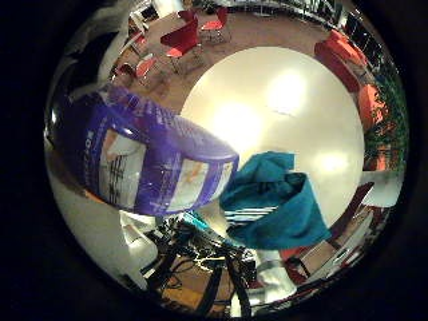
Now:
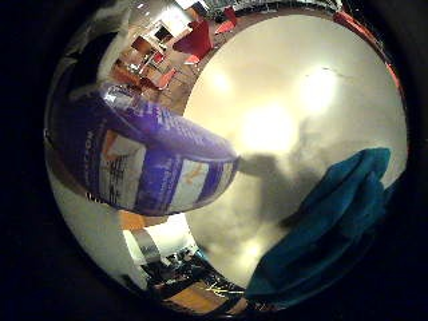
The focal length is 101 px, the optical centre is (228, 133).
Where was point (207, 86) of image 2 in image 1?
[196, 103]
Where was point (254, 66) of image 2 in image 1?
[227, 97]
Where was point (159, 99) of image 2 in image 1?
[134, 84]
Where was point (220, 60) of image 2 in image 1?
[205, 83]
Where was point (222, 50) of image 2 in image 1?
[208, 72]
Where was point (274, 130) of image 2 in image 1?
[230, 137]
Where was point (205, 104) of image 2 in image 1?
[194, 117]
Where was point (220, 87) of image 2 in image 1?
[204, 107]
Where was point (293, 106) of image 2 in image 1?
[241, 127]
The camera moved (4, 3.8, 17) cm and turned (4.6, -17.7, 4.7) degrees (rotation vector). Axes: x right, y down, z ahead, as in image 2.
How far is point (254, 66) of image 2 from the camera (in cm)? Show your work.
Same point in image 1: (227, 97)
Lens distortion: too large to triangulate
Estimated depth ≈ 19.5 cm
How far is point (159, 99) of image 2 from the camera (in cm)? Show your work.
Same point in image 1: (134, 84)
Lens distortion: too large to triangulate
Estimated depth ≈ 215.4 cm
